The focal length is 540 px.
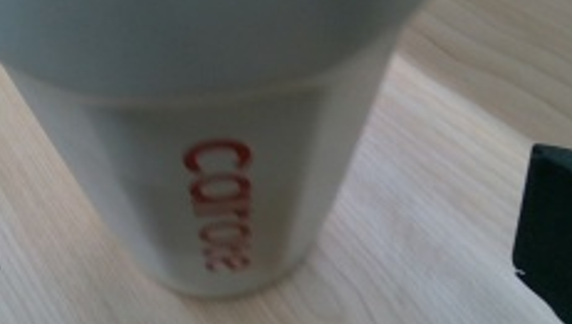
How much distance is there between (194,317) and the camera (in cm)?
16.7

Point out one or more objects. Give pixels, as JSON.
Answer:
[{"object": "cup", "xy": [204, 75]}]

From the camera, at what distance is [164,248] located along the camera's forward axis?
0.14m

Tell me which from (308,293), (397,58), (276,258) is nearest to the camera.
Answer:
(276,258)

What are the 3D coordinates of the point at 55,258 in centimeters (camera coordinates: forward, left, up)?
(17.3, 7.7, -3.2)

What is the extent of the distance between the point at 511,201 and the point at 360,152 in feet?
0.17

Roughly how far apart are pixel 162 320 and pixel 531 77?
6.69 inches

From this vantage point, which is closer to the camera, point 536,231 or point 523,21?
point 536,231

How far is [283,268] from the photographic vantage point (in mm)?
168

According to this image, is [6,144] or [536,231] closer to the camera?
[536,231]

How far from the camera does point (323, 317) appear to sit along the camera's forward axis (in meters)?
0.17

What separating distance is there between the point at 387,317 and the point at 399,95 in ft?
0.29

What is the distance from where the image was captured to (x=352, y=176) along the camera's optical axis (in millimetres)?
198

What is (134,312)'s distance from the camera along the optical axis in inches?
6.54

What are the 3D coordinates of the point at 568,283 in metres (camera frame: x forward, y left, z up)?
(0.084, -0.039, -0.017)

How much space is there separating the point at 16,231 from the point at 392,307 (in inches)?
4.97

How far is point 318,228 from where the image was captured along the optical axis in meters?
0.17

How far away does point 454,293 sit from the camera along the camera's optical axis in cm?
17.9
